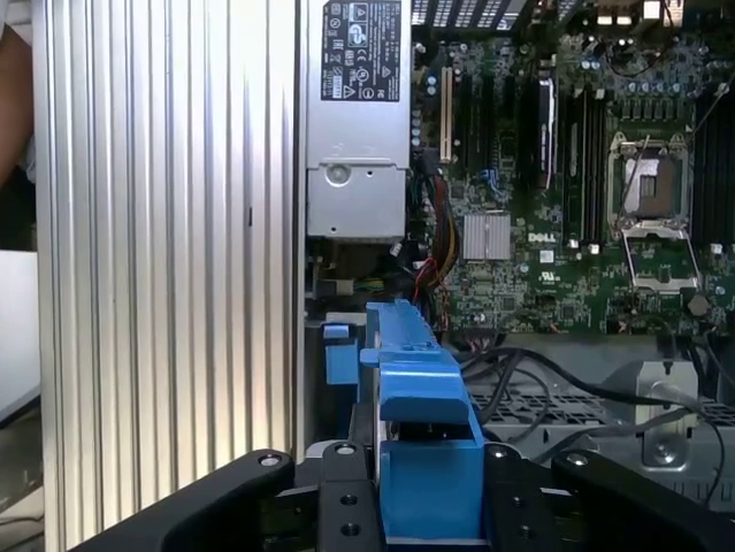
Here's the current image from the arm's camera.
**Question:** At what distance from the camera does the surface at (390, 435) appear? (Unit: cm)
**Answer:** approximately 10.4 centimetres

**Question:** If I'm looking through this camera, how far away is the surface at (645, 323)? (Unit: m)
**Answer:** approximately 0.438 metres

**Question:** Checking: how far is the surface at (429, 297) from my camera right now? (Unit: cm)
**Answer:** approximately 40.9 centimetres

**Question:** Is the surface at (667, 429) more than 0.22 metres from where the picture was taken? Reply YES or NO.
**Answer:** YES

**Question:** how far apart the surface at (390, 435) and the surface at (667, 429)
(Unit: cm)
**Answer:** approximately 35.8 centimetres

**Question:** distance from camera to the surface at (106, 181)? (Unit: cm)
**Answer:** approximately 45.3 centimetres

